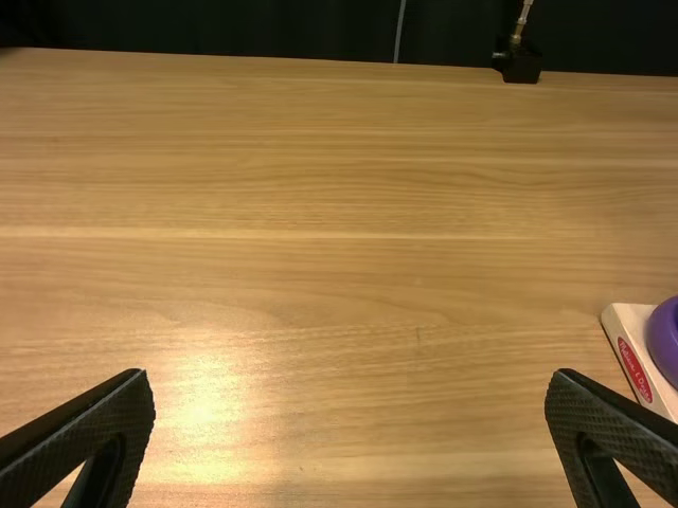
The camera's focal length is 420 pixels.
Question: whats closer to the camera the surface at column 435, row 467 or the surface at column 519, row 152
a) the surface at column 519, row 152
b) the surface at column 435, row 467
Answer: b)

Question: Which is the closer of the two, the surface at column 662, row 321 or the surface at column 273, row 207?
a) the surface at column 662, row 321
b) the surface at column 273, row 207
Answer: a)

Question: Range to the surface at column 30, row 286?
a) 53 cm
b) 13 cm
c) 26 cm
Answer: c)

